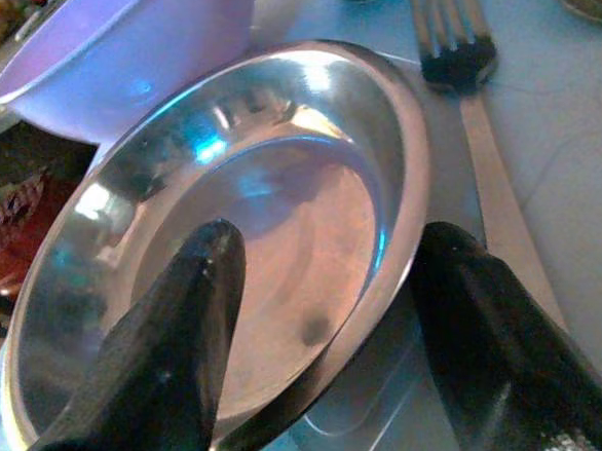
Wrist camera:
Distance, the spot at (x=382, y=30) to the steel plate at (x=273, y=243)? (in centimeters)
9.7 centimeters
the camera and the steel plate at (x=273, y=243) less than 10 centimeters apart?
No
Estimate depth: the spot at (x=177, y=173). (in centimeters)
18.7 centimeters
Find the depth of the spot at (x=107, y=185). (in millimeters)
182 millimeters
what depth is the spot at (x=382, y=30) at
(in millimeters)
166 millimeters
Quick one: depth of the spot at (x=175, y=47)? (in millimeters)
165 millimeters
